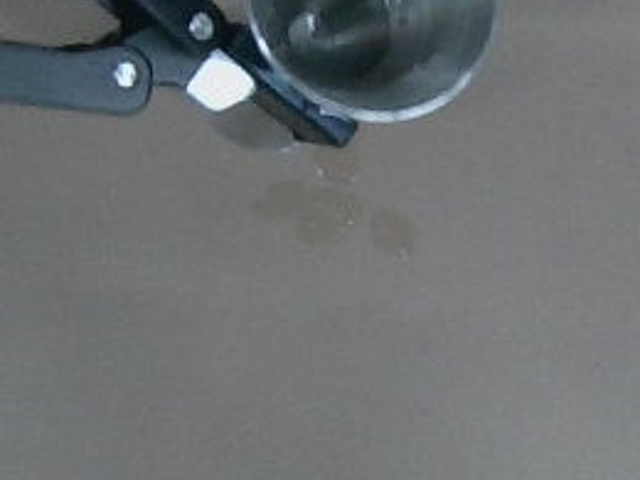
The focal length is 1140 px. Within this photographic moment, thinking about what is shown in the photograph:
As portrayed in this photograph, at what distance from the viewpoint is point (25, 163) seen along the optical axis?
1.273 feet

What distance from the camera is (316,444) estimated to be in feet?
1.247

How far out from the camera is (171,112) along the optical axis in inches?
15.37

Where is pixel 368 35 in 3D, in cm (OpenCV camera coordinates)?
(1.0, -4.2, 23.8)

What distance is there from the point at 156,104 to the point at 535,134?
0.421 ft

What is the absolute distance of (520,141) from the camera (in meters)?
0.391

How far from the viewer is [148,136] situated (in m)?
0.389

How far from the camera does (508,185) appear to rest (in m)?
0.389

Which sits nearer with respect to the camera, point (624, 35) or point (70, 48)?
point (70, 48)

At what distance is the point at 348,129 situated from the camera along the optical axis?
0.256 meters

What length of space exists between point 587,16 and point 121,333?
193 mm

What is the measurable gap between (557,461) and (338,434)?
2.96 inches

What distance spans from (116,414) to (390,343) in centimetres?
9.2

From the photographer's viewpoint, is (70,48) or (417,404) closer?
(70,48)

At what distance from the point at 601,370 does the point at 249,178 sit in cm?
13.7

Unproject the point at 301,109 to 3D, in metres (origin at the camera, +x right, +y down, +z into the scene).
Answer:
(-0.004, -0.028, 0.247)

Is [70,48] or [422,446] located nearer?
[70,48]

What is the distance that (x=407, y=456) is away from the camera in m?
0.380

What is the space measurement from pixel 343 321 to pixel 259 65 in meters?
0.158

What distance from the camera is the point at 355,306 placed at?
1.262 feet

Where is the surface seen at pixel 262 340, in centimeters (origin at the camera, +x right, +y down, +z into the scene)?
(-1.9, 3.4, 38.3)
